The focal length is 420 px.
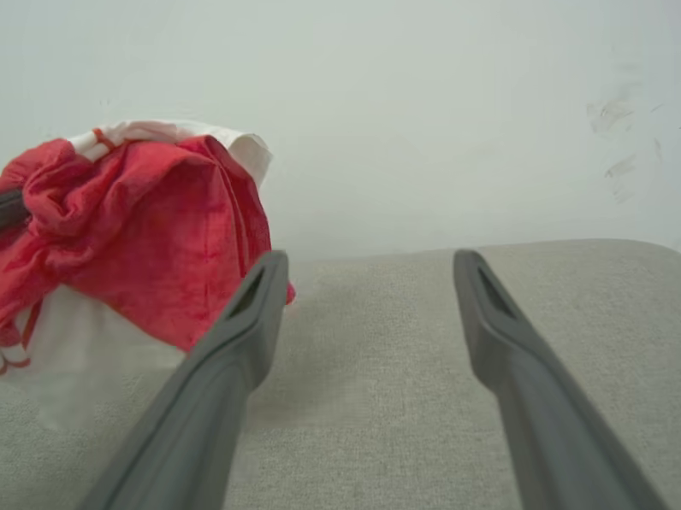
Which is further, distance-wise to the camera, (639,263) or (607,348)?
(639,263)

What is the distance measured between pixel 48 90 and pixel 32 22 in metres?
0.092

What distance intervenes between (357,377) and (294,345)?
67 mm

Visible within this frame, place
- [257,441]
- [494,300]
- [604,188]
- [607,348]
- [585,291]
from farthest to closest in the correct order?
1. [604,188]
2. [585,291]
3. [607,348]
4. [257,441]
5. [494,300]

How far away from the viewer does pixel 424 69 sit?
1.839 ft

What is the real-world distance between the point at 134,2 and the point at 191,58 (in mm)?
98

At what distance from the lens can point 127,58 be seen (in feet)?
1.937

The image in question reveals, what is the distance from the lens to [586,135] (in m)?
0.580

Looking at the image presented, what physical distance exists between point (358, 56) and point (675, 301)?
0.469 metres

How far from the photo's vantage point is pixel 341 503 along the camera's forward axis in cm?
24.3

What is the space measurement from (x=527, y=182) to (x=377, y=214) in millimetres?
238

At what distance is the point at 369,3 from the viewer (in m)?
0.529

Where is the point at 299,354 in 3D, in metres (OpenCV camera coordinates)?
(-0.035, 0.083, 0.355)

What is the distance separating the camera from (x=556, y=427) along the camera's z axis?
0.203ft

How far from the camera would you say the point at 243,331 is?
0.284 ft

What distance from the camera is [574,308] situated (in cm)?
36.6

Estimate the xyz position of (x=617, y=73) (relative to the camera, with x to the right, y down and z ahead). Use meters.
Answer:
(0.381, -0.251, 0.536)

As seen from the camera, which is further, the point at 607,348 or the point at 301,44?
the point at 301,44

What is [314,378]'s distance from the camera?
12.93 inches

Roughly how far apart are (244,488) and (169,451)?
22.5 centimetres

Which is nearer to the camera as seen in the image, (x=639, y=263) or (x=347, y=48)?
(x=639, y=263)

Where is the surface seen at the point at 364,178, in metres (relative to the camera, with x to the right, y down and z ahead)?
(0.036, -0.120, 0.643)

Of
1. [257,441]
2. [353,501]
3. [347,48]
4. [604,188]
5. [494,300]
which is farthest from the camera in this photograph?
[604,188]
